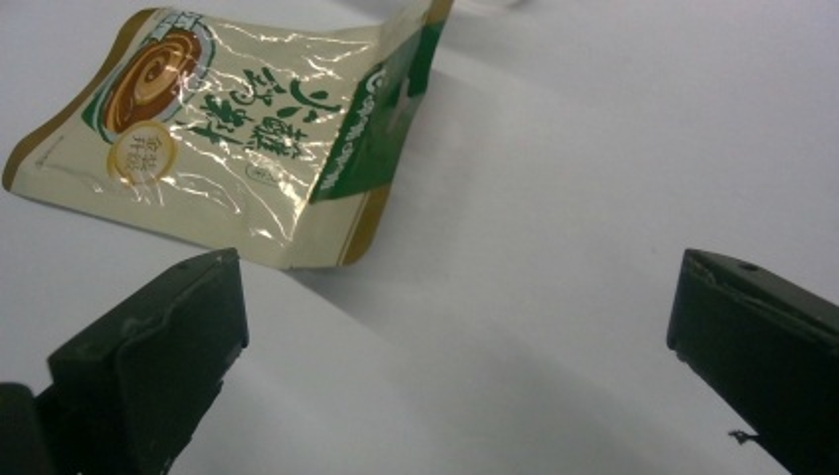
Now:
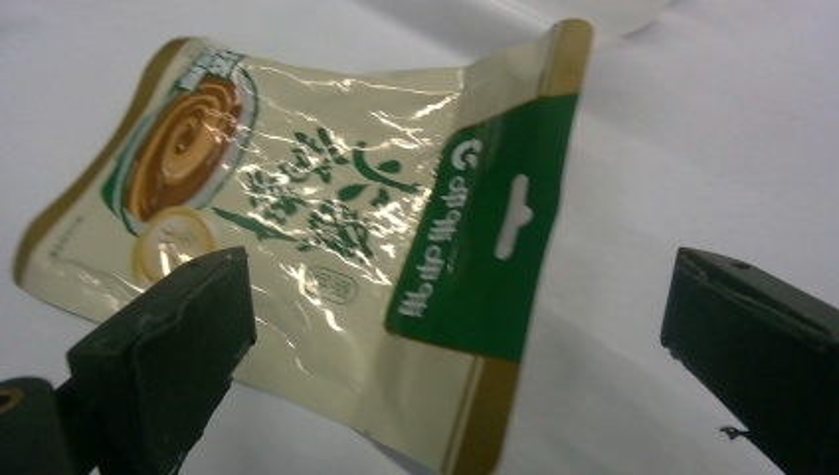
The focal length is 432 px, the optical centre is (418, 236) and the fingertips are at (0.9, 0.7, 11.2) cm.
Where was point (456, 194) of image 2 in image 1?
[366, 107]
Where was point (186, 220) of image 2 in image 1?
[154, 130]
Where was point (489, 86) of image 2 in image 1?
[393, 32]
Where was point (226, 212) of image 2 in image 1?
[186, 124]
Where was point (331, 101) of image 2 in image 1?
[273, 48]
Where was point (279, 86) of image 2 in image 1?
[232, 37]
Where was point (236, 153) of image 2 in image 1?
[195, 83]
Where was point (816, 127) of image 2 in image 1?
[641, 66]
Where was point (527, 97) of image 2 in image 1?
[415, 30]
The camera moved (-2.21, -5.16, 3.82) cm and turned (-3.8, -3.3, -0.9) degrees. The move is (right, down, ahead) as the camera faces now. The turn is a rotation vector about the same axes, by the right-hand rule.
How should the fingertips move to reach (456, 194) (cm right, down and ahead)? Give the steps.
Match in image 1: (366, 107)
Lens distortion: small
Corrected for the turn = (366, 107) rotated by (3.8, 3.3, 0.9) degrees = (393, 75)
Parallax in y = 75 - 194 = -119 px
Pixels from centre = 75 - 236 = -161 px
Depth = (focal length × move down - pixels from centre × move ahead) / parallax = (432 × (-5.16) - (-161) × 3.82) / (-119) = (-2229.12 - (-615.02)) / (-119) = -1614.1 / (-119) = 13.6 cm
Right of the camera = (x - centre x) × depth / focal length = (456 - 418) × 13.6 / 432 = 1.2 cm
Down from the camera = (y - centre y) × depth / focal length = (194 - 236) × 13.6 / 432 = -1.3 cm
Offset = (right, down, depth) - fingertips = (1.2, -1.3, 13.6) - (0.9, 0.7, 11.2) = (0.3, -2.0, 2.4) cm
Would the fingertips close on that exact spot? no
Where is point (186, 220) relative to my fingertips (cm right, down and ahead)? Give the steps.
Match in image 1: (154, 130)
Lens distortion: small
Corrected for the turn = (154, 130) rotated by (3.8, 3.3, 0.9) degrees = (184, 99)
Parallax in y = 99 - 220 = -121 px
Pixels from centre = 99 - 236 = -137 px
Depth = (focal length × move down - pixels from centre × move ahead) / parallax = (432 × (-5.16) - (-137) × 3.82) / (-121) = (-2229.12 - (-523.34)) / (-121) = -1705.78 / (-121) = 14.1 cm
Right of the camera = (x - centre x) × depth / focal length = (186 - 418) × 14.1 / 432 = -7.6 cm
Down from the camera = (y - centre y) × depth / focal length = (220 - 236) × 14.1 / 432 = -0.5 cm
Offset = (right, down, depth) - fingertips = (-7.6, -0.5, 14.1) - (0.9, 0.7, 11.2) = (-8.5, -1.2, 2.9) cm
Would the fingertips close on that exact spot? no
